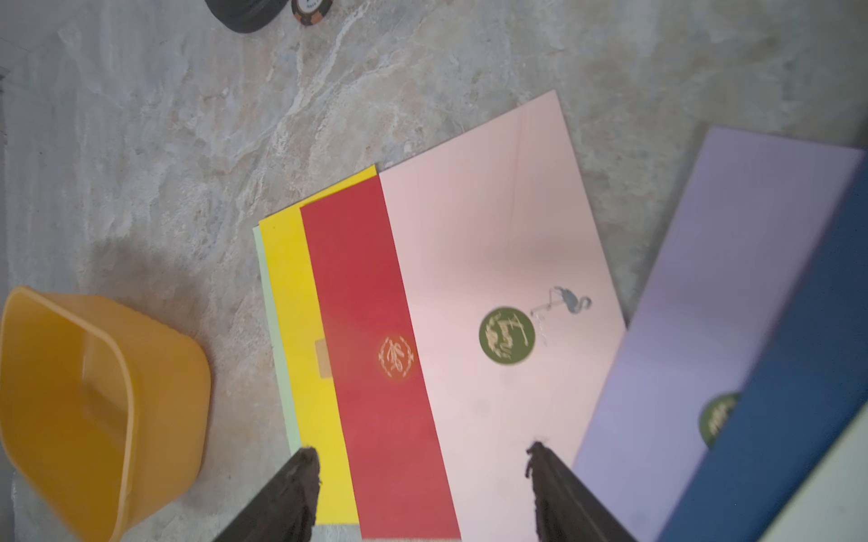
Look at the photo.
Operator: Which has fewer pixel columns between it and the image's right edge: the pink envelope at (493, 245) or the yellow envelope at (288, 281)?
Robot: The pink envelope
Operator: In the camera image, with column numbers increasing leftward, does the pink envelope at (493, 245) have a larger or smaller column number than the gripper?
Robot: Smaller
